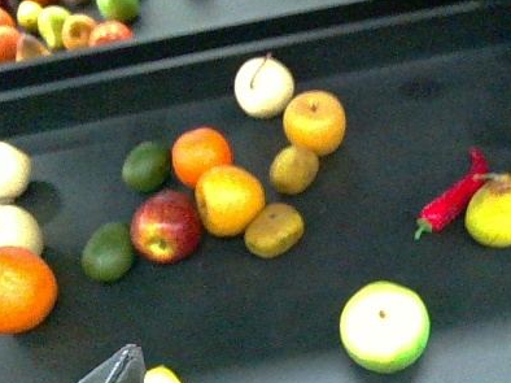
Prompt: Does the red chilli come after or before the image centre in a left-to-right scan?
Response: after

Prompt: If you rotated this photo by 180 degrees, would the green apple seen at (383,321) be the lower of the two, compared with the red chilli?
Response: no

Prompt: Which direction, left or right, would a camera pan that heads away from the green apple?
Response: left

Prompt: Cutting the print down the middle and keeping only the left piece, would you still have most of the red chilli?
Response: no

